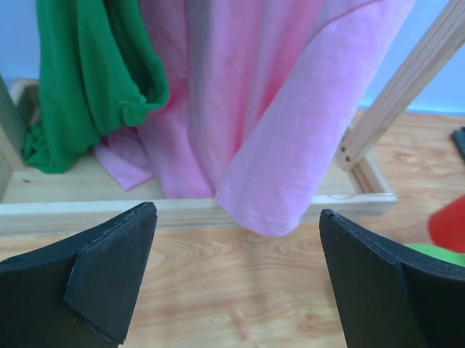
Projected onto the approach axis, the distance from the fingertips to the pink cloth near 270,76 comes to 10.9 cm.
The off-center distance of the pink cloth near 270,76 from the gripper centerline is 2.3 cm right.
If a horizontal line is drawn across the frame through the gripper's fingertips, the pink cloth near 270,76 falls above it.
